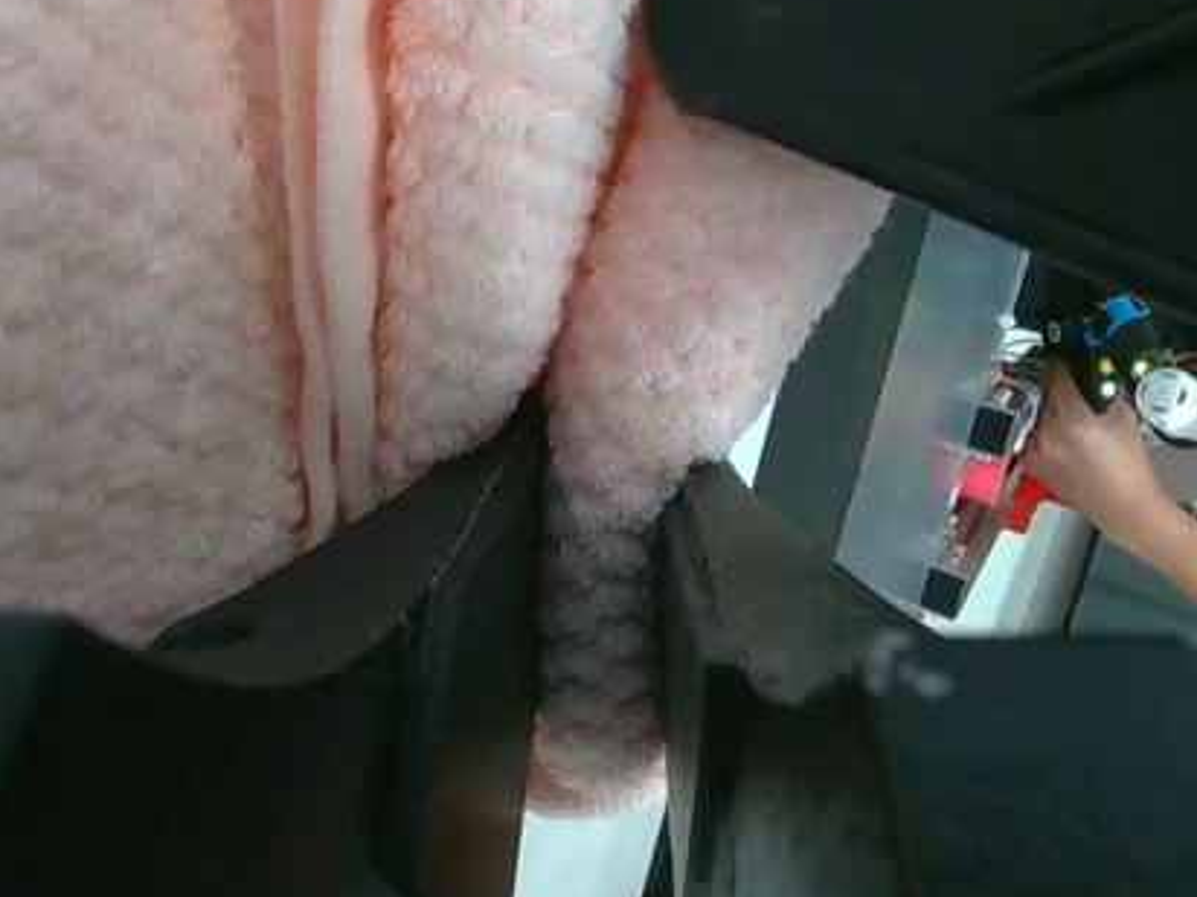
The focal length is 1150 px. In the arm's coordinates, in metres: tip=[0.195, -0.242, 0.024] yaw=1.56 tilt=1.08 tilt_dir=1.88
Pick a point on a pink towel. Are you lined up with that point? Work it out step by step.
Pink towel: pixel (7, 161)
Where the gripper would land if lowered straight down: (492, 382)
Error right in the picture ~ -0.056 m
Error up in the picture ~ 0.060 m
Picture right, in the arm's axes = (cos(yaw), sin(yaw)) = (cos(1.56), sin(1.56)) = (0.011, 1.000)
Picture up, in the arm's axes = (-sin(yaw), cos(yaw)) = (-1.000, 0.011)
Move = error right * picture right + error up * picture up = -0.056 * (0.011, 1.000) + 0.060 * (-1.000, 0.011) = (-0.061, -0.055) m
Goal = tip + move = (0.195, -0.242) + (-0.061, -0.055) = (0.134, -0.297) m
Distance to move = sqrt((-0.061)**2 + (-0.055)**2) = 0.082 m
Lined up (within 0.02 m)? 0.082 >= 0.02, so no
